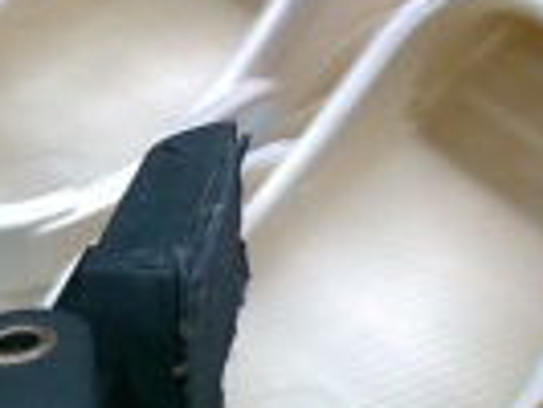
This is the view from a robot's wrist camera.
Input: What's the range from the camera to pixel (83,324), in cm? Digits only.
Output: 7.4
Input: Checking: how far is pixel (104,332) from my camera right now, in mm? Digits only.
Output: 75
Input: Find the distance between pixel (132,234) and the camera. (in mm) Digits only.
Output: 80
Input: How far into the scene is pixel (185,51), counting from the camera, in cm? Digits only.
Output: 24.1
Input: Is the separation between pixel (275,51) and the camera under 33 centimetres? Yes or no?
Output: yes
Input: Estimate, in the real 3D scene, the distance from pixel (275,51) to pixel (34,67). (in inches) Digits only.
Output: 2.8
